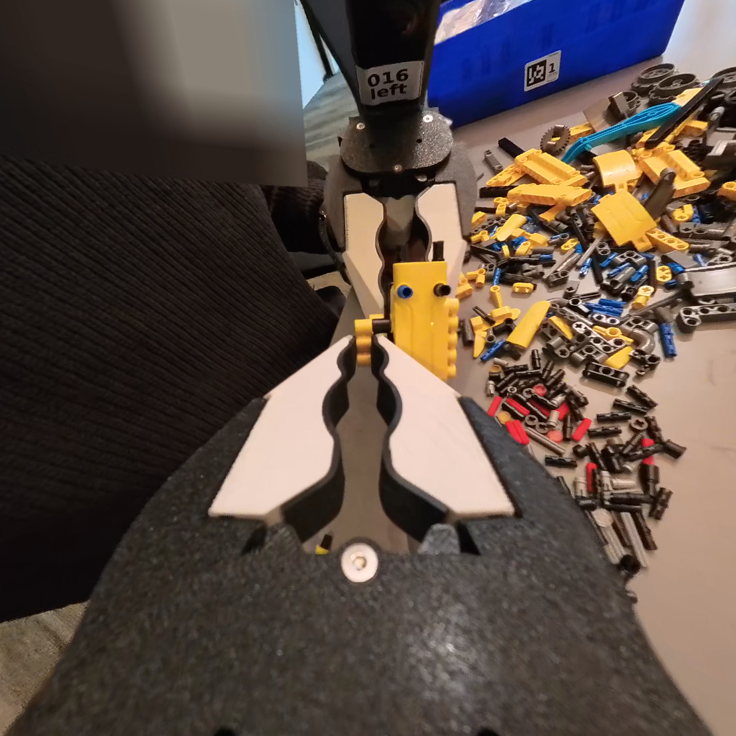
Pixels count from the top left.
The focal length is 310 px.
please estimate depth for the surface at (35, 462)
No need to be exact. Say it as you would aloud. Sixteen centimetres
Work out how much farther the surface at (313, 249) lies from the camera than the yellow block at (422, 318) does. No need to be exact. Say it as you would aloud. Twenty-four centimetres
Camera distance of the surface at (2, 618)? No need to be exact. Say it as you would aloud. Eighteen centimetres
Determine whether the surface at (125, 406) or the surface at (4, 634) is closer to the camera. The surface at (125, 406)
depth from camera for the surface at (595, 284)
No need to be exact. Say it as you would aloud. Twenty-four centimetres
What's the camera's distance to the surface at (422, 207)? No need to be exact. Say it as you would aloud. Nineteen centimetres
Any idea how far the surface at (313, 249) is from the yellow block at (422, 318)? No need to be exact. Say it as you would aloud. Twenty-nine centimetres
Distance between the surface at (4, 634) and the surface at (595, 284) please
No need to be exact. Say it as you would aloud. Two hundred thirteen centimetres
